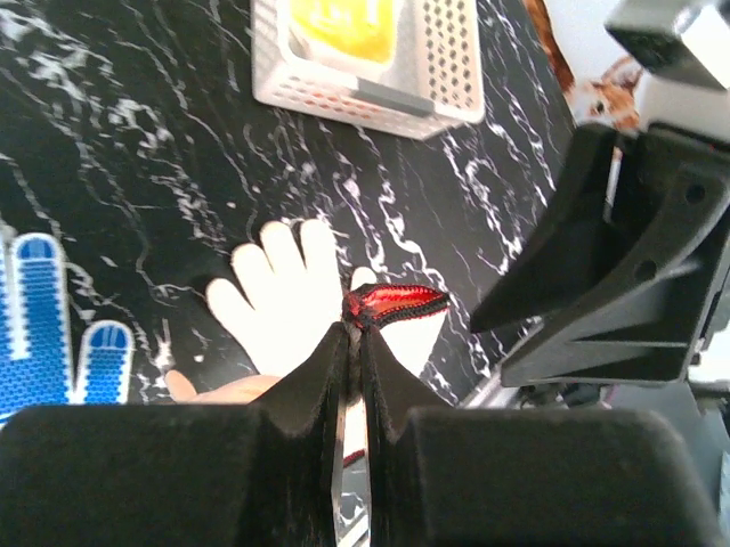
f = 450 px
1. Tell me how far into the scene the point at x=716, y=280 sits, measured from the camera. Give it in metres. Return JSON.
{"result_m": 0.175}
2. Need to know how much deeper the point at x=440, y=181 is than the point at x=186, y=302. Give it in metres. Return JSON.
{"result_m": 0.158}
3. Would you say the point at x=292, y=177 sits under 0.25m away from the camera? Return JSON.
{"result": false}
4. Checking: how far is the point at x=353, y=72 from my camera right now (metres)? Return JSON.
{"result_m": 0.426}
5. Along the viewing direction, how far away is the point at x=299, y=228 (metres)? Return JSON.
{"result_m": 0.399}
6. Checking: how far is the point at x=155, y=82 from my camera right now (metres)? Return JSON.
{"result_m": 0.349}
